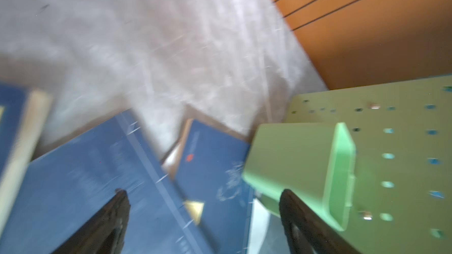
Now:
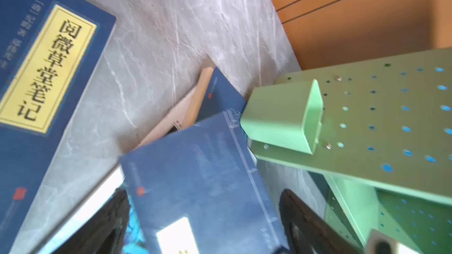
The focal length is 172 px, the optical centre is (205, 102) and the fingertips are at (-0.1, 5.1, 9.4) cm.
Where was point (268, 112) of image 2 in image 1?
[277, 167]
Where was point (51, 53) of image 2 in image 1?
out of view
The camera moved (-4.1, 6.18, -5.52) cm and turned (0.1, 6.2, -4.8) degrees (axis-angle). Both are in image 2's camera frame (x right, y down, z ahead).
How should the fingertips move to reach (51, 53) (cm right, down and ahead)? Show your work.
In image 1: out of view, so can't triangulate
Estimated depth ~ 13.5 cm
Right of the camera ~ -12.1 cm
Down from the camera ~ -3.6 cm
Offset = (right, down, depth) - fingertips = (-12.1, -3.6, 13.5) - (-0.1, 5.1, 9.4) = (-12.0, -8.7, 4.1) cm
Is that point where the fingertips would close? no
